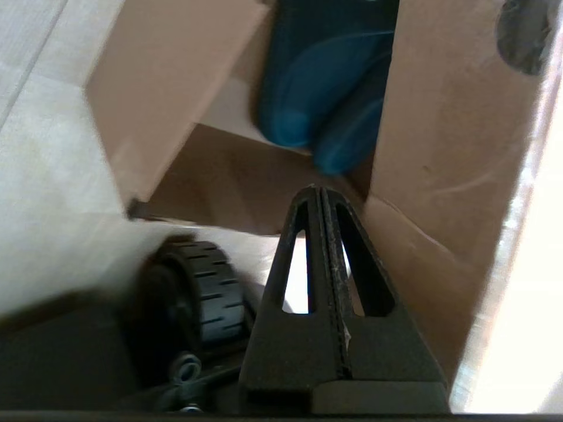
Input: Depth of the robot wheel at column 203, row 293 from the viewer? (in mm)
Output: 358
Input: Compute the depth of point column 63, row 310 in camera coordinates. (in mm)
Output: 393
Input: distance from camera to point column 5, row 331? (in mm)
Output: 371
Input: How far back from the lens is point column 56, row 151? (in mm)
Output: 300
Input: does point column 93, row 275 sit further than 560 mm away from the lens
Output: No
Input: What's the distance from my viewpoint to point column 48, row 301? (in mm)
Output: 376
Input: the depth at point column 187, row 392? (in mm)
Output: 320
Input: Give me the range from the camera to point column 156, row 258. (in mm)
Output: 413
